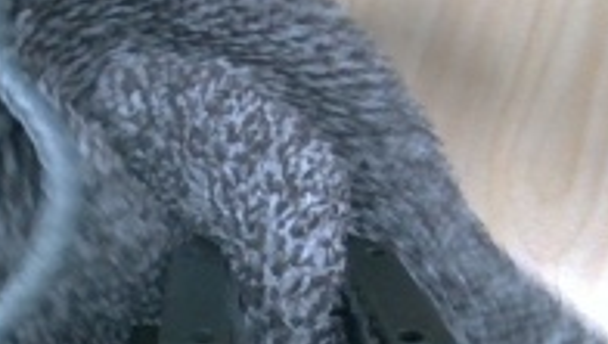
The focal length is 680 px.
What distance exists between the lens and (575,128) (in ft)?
0.536

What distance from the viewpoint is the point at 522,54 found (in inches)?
6.65

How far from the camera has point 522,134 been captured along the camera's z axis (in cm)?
16.0

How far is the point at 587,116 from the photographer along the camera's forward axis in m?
0.166

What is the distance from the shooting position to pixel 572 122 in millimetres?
164

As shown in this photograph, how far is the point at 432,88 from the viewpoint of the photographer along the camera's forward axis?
0.524ft

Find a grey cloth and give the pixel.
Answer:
(240,187)

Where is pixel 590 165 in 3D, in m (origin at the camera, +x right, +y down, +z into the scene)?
(0.063, -0.001, 0.160)

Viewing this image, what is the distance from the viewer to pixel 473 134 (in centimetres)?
15.7

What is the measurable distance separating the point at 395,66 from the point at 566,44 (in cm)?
4.3

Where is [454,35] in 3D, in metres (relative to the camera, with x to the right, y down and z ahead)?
(0.034, -0.031, 0.167)

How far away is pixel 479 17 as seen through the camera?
17.1cm
